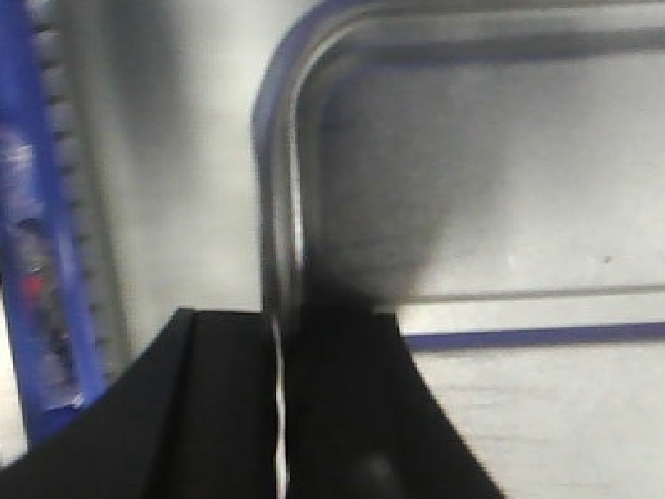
Q1. Looking at this photo, what's the depth of the silver tray at x=588, y=161? Report lengths in centimetres. Leave out the unit.
A1. 12.9

Q2. For this image, determine the depth of point x=580, y=47. Report lengths in centimetres. Leave out the unit.
A2. 12.4

Q3. How far is point x=158, y=4 from where the picture was taken? Report lengths in centimetres. Leave out the unit.
A3. 26.5

Q4. Is point x=573, y=424 at less than 7 cm from the camera? (yes/no)
A4. no

